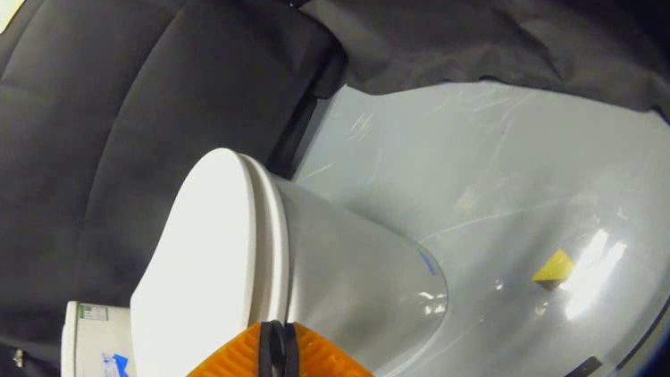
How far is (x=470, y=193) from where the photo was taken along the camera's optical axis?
46.9 centimetres

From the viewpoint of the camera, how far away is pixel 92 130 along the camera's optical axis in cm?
49.2

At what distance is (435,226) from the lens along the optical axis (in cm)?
49.0

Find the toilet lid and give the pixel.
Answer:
(205, 269)

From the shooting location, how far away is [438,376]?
1.164 feet

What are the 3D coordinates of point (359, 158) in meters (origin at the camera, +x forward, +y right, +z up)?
(0.685, 0.059, 0.081)

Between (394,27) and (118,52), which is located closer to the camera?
(118,52)

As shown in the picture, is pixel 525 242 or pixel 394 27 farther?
pixel 394 27

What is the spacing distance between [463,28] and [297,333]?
0.68 m

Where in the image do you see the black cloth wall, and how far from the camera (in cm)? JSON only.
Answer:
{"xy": [103, 127], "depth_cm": 50.5}

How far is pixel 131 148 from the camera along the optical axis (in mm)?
571

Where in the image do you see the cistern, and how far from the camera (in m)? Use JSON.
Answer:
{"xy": [94, 364], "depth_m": 0.260}

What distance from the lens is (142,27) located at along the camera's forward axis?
0.45 m

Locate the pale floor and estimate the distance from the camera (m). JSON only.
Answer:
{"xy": [503, 172], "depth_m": 0.445}

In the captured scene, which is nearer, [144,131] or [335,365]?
[335,365]

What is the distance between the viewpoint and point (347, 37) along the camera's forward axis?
2.280 ft

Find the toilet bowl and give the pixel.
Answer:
(361, 278)

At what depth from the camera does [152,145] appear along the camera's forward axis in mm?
599

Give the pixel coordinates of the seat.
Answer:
[274, 253]

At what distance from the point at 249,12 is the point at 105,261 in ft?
2.95

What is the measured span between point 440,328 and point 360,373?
392mm

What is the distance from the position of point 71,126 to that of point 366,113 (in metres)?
0.72

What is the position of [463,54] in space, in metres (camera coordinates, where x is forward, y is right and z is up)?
(0.542, 0.300, 0.342)
